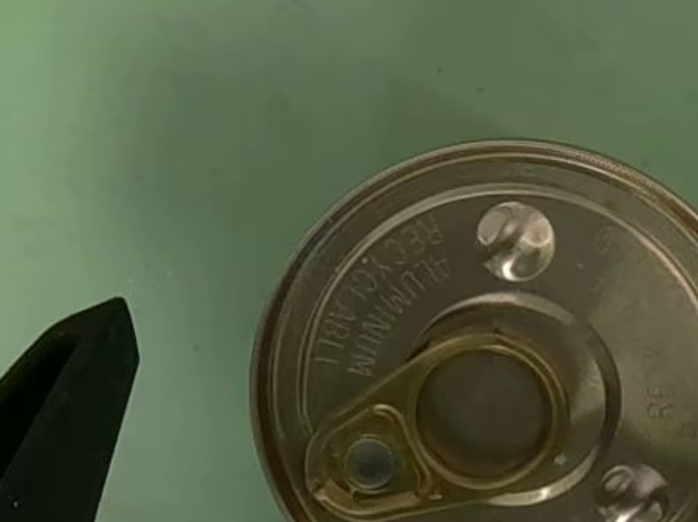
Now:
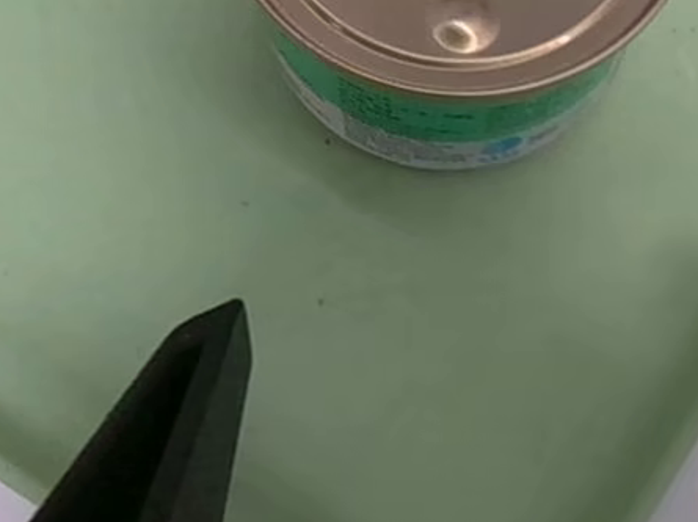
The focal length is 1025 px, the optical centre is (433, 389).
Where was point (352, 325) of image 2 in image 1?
hidden
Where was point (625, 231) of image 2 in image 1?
hidden
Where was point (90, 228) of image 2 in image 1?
[161, 395]
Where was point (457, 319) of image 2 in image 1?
hidden
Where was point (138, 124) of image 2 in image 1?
[188, 289]
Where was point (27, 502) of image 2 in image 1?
out of view
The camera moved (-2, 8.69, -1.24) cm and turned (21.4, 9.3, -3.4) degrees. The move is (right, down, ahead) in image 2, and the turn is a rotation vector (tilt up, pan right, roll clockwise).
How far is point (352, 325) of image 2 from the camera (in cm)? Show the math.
Match in image 1: hidden, so can't triangulate
Depth by eye ≈ 16.8 cm
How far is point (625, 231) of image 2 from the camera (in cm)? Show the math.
Match in image 1: hidden, so can't triangulate
Depth by eye ≈ 17.3 cm
